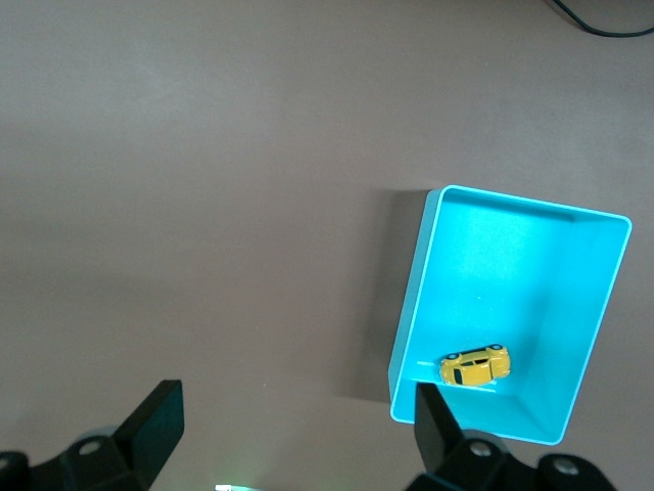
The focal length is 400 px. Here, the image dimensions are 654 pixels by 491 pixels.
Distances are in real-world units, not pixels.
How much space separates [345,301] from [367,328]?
0.06m

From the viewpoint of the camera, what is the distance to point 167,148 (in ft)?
1.83

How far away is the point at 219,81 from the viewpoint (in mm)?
539

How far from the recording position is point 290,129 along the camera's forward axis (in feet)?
1.81

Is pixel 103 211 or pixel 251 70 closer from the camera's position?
pixel 251 70

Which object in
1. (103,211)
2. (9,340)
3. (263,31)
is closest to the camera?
(263,31)

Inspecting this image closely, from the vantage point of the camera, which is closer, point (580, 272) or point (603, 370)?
point (580, 272)

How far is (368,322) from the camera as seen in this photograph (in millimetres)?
607

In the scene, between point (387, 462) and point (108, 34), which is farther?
point (387, 462)

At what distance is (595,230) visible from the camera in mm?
529

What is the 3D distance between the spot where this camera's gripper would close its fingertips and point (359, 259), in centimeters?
43.0

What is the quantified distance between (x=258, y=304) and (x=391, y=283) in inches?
8.07

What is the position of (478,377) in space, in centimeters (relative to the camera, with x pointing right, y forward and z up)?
(22.3, 58.6, -19.5)

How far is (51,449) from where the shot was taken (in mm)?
653

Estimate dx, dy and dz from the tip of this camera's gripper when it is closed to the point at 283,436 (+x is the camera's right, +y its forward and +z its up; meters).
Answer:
(-0.064, 0.483, -0.251)

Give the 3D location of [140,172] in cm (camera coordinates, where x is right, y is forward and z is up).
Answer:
(-27.1, 56.4, 10.7)

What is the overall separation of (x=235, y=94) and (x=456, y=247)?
1.254 ft

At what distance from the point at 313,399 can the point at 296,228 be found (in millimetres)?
277

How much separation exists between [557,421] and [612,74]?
1.590 ft

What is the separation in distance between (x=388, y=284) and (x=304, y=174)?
8.11 inches

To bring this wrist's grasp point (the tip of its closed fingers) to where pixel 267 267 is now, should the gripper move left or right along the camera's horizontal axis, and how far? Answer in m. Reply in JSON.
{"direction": "left", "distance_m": 0.082}

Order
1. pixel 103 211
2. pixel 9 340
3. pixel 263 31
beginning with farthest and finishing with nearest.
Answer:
pixel 9 340, pixel 103 211, pixel 263 31

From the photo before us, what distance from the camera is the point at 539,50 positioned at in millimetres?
530

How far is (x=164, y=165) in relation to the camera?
561mm

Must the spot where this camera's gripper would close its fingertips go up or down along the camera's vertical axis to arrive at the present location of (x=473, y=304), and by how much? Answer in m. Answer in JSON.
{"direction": "down", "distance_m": 0.027}

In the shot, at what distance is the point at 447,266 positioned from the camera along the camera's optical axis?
590mm

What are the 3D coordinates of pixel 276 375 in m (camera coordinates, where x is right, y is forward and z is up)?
(-0.084, 0.625, -0.204)
